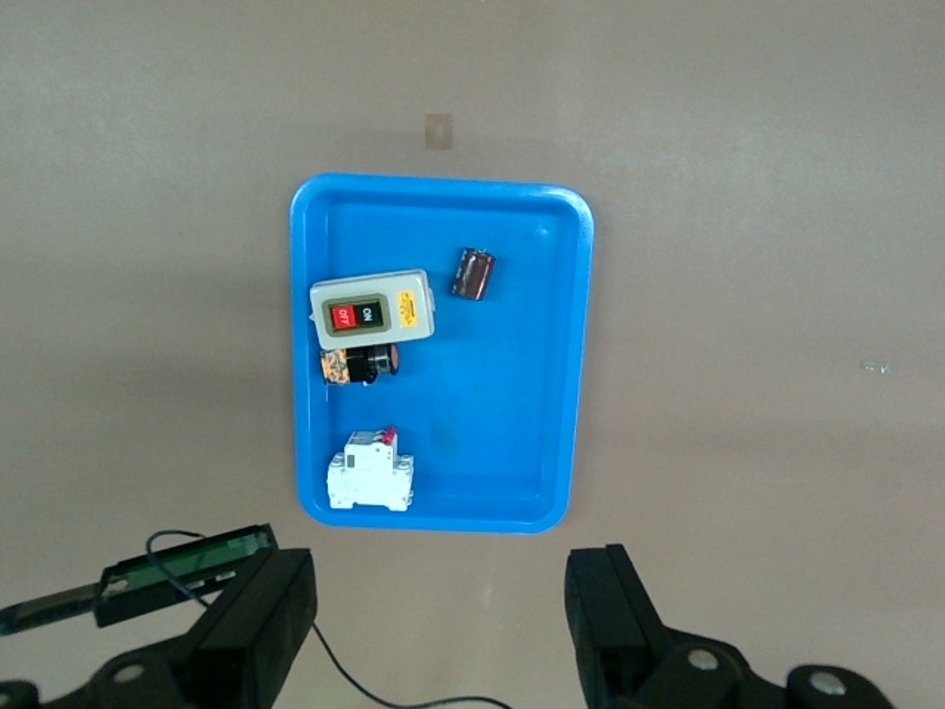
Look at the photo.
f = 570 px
> Tell me if the blue tray @ column 480, row 402 is wider than 190 mm. (yes/no)
yes
> For a two-finger grasp, how wide is the cream plastic switch box @ column 378, row 309, in millimeters? A rough figure will do. Just the number.
59
> The length of the cream plastic switch box @ column 378, row 309 is what, in millimeters? A rough figure will do. Just the number.
104
